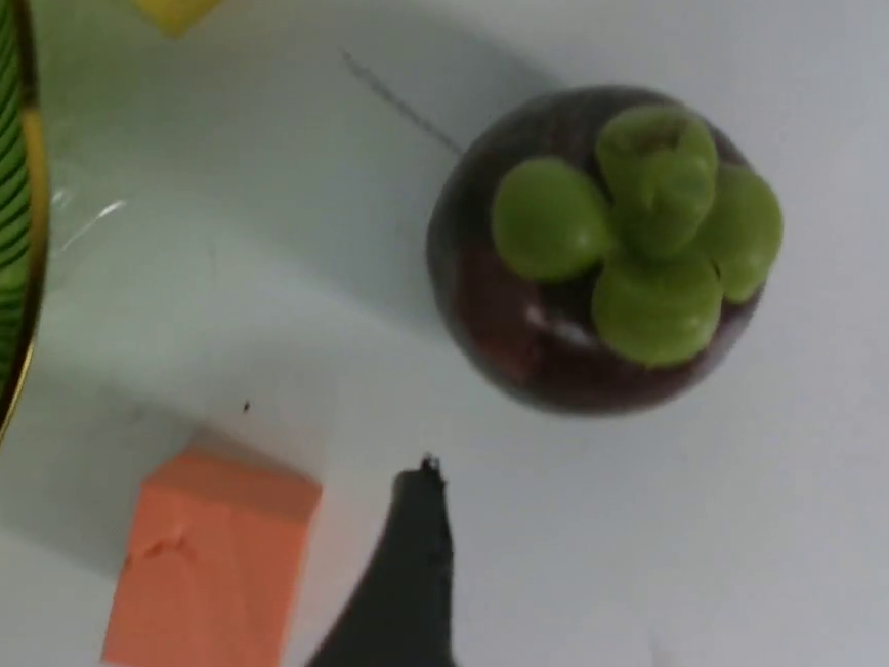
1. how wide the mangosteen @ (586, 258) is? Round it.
6 cm
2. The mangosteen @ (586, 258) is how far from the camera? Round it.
16 cm
